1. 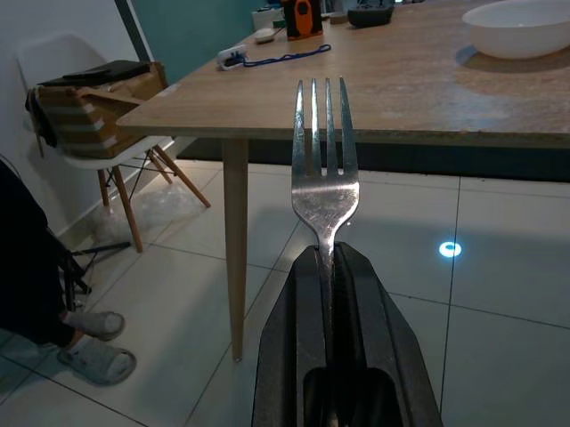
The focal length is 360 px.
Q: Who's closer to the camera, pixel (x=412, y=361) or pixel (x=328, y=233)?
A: pixel (x=412, y=361)
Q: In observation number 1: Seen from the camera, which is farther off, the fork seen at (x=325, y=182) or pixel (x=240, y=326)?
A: pixel (x=240, y=326)
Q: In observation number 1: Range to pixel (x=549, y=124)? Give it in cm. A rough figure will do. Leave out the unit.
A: 33
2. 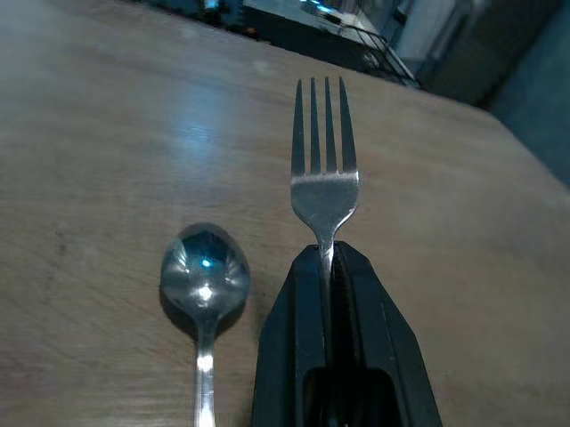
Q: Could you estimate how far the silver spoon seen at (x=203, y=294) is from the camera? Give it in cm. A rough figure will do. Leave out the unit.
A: 13
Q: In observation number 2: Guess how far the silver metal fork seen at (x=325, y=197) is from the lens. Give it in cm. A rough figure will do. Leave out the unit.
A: 12
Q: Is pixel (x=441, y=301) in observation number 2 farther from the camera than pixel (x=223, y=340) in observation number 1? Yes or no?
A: No
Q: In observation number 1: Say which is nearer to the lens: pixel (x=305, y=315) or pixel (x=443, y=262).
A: pixel (x=305, y=315)
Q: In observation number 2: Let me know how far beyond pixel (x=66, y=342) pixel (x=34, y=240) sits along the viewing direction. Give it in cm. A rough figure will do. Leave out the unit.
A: 2
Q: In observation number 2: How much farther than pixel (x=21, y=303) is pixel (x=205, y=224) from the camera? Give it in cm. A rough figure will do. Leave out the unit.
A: 5
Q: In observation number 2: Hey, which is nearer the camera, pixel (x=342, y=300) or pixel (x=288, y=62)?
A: pixel (x=342, y=300)
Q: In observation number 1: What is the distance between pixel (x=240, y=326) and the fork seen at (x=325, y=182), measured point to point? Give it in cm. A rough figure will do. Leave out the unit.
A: 84
